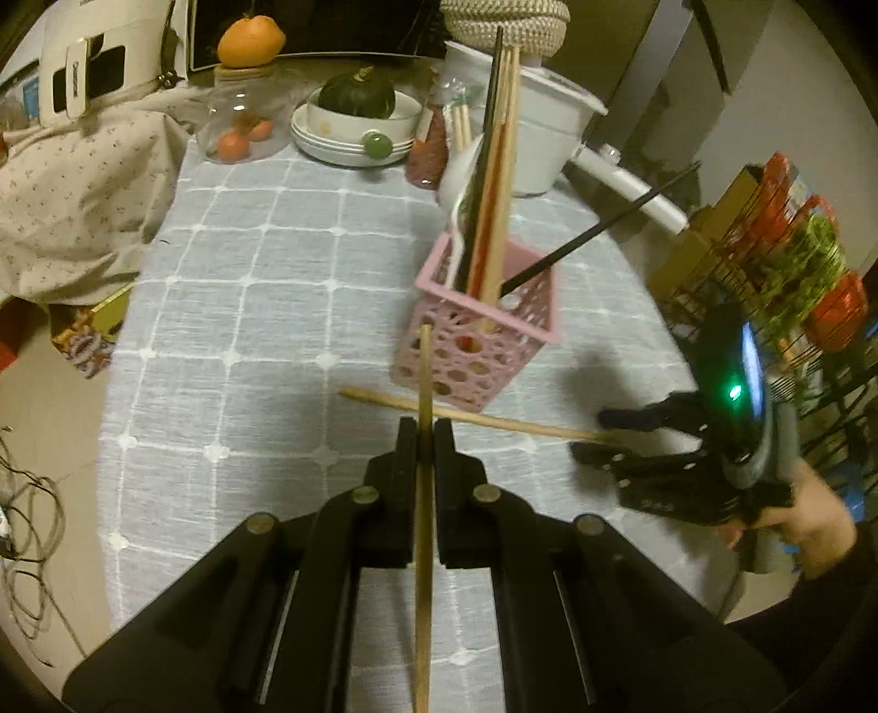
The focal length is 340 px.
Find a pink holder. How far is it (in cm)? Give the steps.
Location: (477, 352)
Edges: (414, 307), (539, 348)
Size in pixels = √((539 - 414)² + (348 - 307)²) = 132 px
Real size ≈ 6.7 cm
Distance from the camera = focal length × real size / size in pixels = 340 × 6.7 / 132 = 17.3 cm
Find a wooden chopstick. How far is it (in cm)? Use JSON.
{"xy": [352, 392], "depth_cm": 21.9}
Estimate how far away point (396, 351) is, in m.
0.247
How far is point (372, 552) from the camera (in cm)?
6.7
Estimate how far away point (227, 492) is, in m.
0.161
